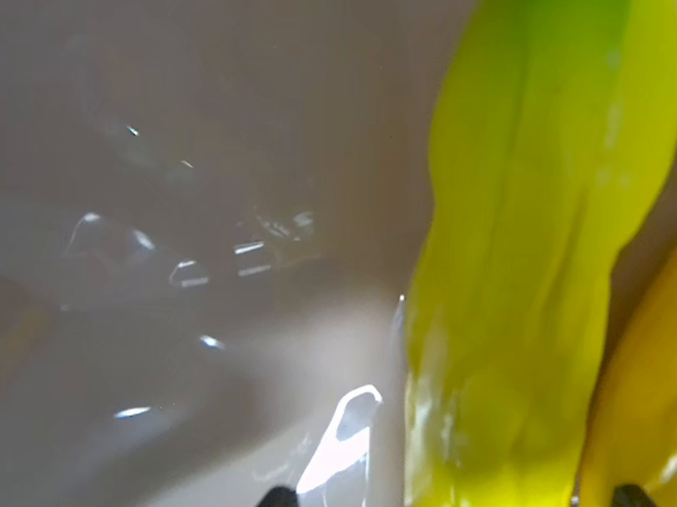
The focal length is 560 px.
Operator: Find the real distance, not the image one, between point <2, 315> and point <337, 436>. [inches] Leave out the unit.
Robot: 2.4
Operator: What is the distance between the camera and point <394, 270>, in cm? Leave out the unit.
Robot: 10.0
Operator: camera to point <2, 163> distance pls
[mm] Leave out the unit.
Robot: 90
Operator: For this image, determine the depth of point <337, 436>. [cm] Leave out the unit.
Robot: 11.8
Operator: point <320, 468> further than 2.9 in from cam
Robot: yes
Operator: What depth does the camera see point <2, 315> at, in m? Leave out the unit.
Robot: 0.103
